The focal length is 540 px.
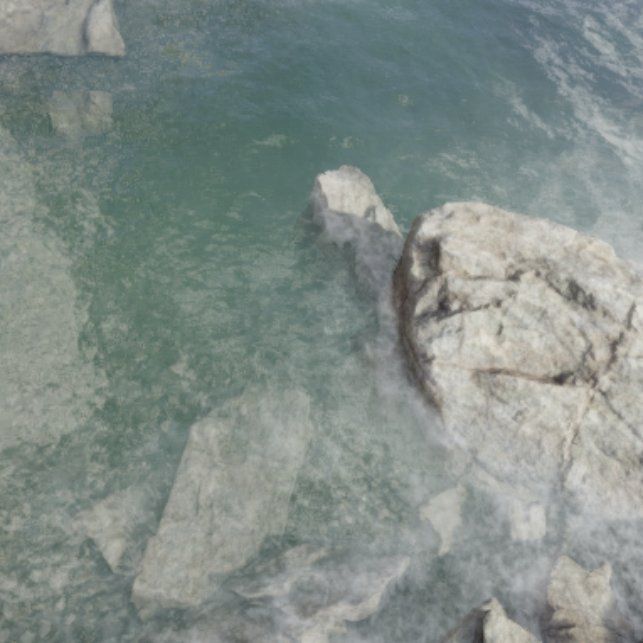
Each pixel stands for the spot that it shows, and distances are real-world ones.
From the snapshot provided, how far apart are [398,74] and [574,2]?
832cm

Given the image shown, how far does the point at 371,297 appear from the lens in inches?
449

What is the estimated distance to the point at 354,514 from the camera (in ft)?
31.8

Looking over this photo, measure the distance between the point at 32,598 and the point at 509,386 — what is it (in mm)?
8455

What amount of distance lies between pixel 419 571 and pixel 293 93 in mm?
12239

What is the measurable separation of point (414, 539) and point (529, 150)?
11691 millimetres

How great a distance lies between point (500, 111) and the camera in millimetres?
16630

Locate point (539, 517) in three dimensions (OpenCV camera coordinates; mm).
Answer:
(3773, 3444, 9475)

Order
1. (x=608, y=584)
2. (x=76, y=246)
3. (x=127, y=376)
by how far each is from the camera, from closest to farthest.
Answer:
(x=608, y=584), (x=127, y=376), (x=76, y=246)

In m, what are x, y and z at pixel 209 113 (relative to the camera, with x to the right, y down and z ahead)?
(-2.92, -5.30, 13.98)

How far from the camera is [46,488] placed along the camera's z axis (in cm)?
900

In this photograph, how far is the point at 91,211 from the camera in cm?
1193

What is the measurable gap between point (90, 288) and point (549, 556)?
9.96 m

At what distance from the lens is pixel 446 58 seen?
1721 cm

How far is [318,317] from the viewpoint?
11873 millimetres

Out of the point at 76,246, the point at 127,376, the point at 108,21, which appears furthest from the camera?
the point at 108,21

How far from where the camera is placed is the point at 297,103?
1484 centimetres

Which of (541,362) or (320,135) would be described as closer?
(541,362)

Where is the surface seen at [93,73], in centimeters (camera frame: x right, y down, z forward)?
(-574, -618, 1348)

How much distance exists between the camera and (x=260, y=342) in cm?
1131

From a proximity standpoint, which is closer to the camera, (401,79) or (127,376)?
(127,376)

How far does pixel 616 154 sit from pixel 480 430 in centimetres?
1151

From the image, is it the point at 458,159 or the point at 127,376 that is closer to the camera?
the point at 127,376
